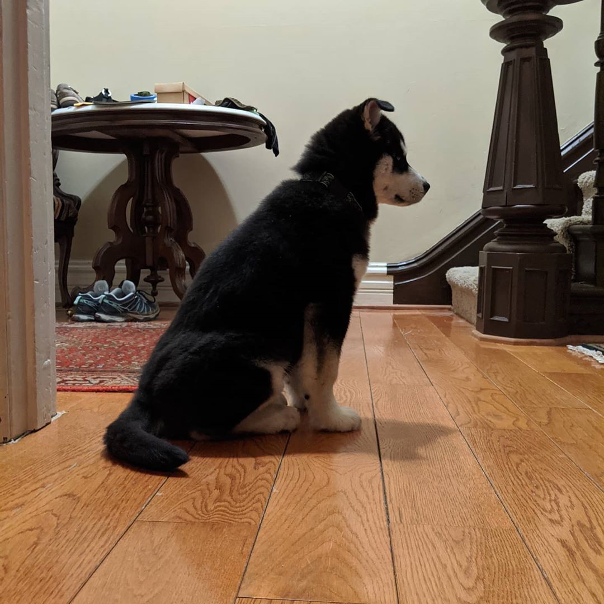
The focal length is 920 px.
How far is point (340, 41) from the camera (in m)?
4.128
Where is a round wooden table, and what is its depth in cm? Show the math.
Pixel: (151, 178)
Edge pixels: (137, 284), (160, 103)
Apparent size = sqrt((160 - 137)**2 + (284 - 103)**2) = 182 px
Physical size ~ 75.7 cm
Distance = focal length * physical size / apparent size = 920 * 75.7 / 182 = 382.7 cm
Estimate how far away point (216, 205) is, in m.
4.262
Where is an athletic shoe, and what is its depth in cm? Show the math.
Pixel: (127, 306)
Edge pixels: (98, 307), (157, 303)
Apparent size = sqrt((157 - 98)**2 + (307 - 303)**2) = 59 px
Physical size ~ 23.5 cm
Distance = focal length * physical size / apparent size = 920 * 23.5 / 59 = 366.4 cm
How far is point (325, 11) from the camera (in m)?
4.117
